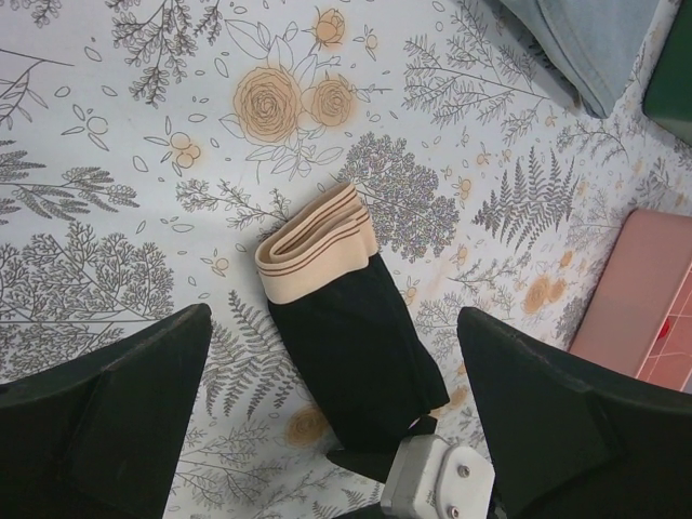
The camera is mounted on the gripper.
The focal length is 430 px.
* **real distance the spot at pixel 360,436 to the spot at pixel 195,360:** 0.238 m
* **farther from camera (the spot at pixel 160,361 vs the spot at pixel 233,338):** the spot at pixel 233,338
* **range to the spot at pixel 360,436:** 0.336 m
* **direct distance the spot at pixel 44,56–the spot at pixel 233,338:** 0.173 m
* **the spot at pixel 414,169 distance from viewpoint:** 0.303 m
* **camera-to-spot at pixel 44,56 distance:** 0.172 m
